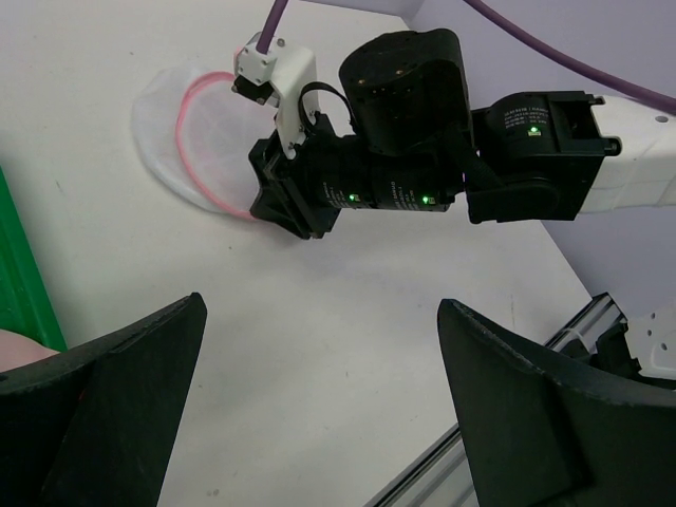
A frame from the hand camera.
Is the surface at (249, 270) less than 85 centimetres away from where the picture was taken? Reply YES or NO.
YES
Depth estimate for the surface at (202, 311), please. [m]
The camera is separated from the surface at (202, 311) by 0.148 metres.
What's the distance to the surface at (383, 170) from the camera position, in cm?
The estimated depth of the surface at (383, 170) from the camera is 29.3 centimetres.
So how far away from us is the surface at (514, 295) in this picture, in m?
Seen from the camera, the surface at (514, 295) lies at a depth of 0.636 metres.
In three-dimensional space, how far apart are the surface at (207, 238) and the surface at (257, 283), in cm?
A string stretched from the surface at (207, 238) to the surface at (257, 283) would measure 6.8 centimetres.
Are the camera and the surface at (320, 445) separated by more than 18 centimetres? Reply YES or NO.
YES
